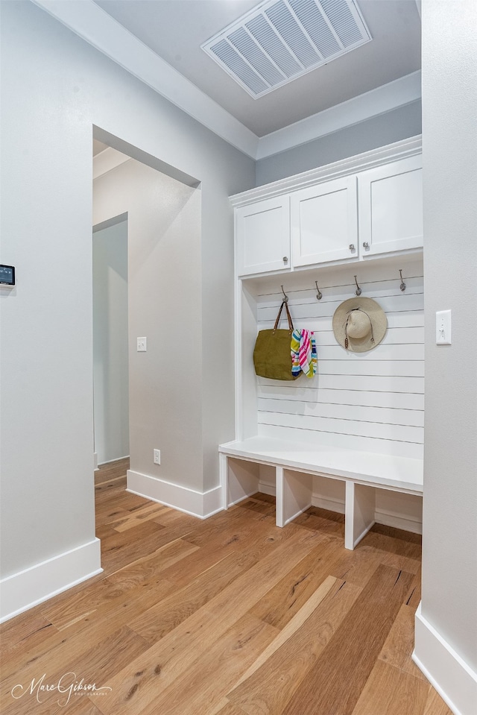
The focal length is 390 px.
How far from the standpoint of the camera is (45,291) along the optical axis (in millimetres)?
1730

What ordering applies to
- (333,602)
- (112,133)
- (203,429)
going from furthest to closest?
1. (203,429)
2. (112,133)
3. (333,602)

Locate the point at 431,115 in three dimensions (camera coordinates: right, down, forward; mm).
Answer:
(644, -807, 1296)

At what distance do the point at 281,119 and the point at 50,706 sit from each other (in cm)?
332

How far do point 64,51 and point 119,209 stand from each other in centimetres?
133

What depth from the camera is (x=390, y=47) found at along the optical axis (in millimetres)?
2094

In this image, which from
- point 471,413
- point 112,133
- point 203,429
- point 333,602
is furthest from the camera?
point 203,429

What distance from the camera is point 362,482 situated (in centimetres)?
208

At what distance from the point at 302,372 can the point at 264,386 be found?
0.40m

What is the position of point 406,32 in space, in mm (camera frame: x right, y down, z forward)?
(865, -1673, 1996)

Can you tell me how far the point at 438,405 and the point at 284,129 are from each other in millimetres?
2464

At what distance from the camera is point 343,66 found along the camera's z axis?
7.35ft

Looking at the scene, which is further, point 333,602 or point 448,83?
point 333,602

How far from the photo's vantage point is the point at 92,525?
6.32 ft

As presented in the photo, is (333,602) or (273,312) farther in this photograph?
(273,312)

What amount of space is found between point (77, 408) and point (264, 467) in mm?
1654

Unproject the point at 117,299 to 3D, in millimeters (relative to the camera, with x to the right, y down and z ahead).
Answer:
(-1249, -599, 3998)

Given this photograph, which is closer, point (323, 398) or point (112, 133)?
point (112, 133)

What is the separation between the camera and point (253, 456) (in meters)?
2.52

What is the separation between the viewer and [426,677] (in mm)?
1292

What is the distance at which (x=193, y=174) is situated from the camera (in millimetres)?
2484

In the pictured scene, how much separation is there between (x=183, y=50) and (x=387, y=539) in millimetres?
2982

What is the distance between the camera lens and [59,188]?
1.78 metres
